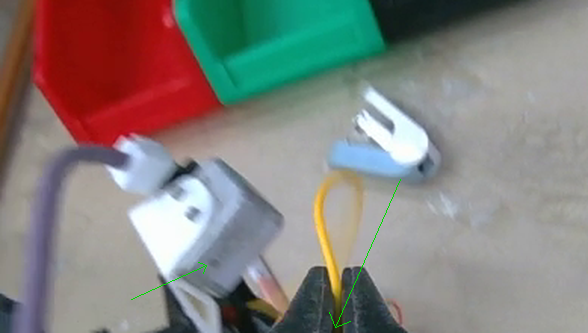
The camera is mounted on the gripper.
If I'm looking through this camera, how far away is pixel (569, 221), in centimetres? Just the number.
35.9
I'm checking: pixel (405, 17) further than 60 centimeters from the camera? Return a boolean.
False
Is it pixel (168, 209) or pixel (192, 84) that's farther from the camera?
pixel (192, 84)
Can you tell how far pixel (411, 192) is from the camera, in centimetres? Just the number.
40.8
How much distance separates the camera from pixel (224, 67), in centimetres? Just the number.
44.7
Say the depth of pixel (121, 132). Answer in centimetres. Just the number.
49.3
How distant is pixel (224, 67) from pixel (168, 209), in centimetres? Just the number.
20.7
